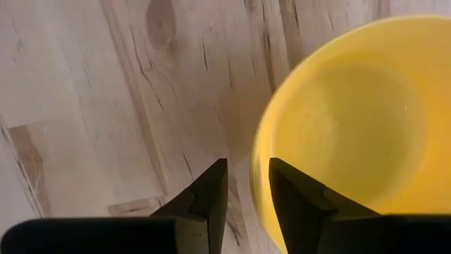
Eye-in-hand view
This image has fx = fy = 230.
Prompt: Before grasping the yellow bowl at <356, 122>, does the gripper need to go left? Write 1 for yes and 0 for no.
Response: 0

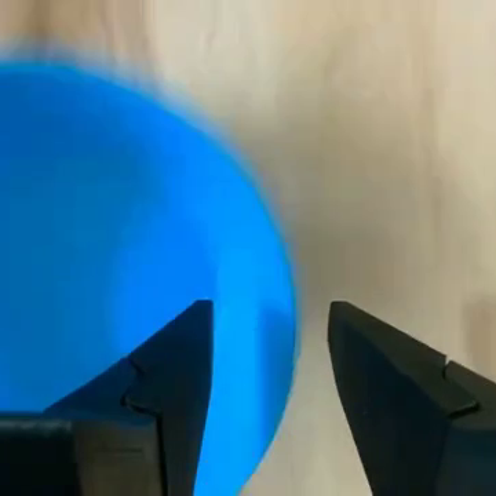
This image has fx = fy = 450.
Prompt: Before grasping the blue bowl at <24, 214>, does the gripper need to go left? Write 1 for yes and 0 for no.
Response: 1

